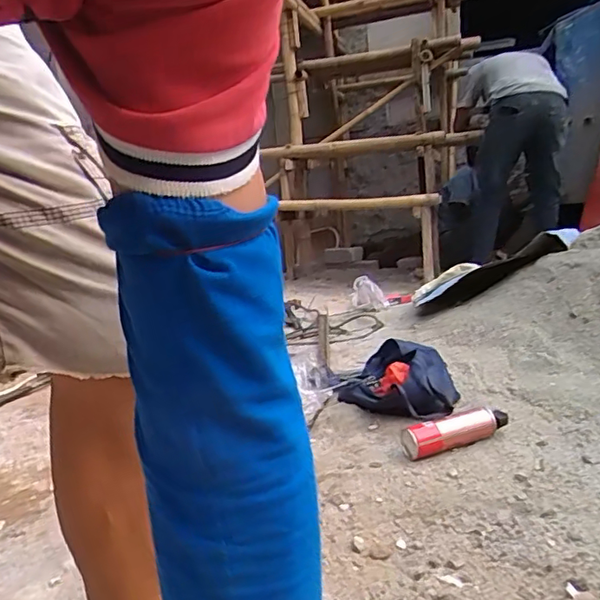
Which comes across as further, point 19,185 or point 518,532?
point 518,532

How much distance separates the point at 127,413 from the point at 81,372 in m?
0.053

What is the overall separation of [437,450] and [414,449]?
1.84 inches

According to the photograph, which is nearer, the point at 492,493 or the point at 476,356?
the point at 492,493

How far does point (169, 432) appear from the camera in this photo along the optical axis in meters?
0.240

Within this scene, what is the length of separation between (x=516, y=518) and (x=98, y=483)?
74.1 cm

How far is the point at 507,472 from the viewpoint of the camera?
1.063 metres

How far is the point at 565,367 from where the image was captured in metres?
1.461

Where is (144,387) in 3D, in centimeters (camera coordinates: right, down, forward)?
(-6.8, 3.8, 24.2)

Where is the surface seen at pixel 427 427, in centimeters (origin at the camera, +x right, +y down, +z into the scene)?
(26.3, 26.5, 114.4)

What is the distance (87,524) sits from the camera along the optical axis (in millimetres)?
475

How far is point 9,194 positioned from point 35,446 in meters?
1.206

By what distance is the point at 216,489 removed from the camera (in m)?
0.245

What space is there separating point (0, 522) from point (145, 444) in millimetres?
1016

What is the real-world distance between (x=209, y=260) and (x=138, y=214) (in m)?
0.031

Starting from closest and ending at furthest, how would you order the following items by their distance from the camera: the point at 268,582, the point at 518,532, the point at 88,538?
the point at 268,582 → the point at 88,538 → the point at 518,532

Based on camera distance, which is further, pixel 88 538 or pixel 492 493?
pixel 492 493

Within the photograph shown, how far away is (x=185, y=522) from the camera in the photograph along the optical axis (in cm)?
25.3

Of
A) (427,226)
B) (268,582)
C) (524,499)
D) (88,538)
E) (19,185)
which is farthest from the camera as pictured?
(427,226)

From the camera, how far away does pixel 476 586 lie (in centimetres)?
77.2

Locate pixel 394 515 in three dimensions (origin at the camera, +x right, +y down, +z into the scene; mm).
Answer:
(162, 371, 949)

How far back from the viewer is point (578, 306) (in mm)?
1725

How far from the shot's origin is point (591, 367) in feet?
4.777
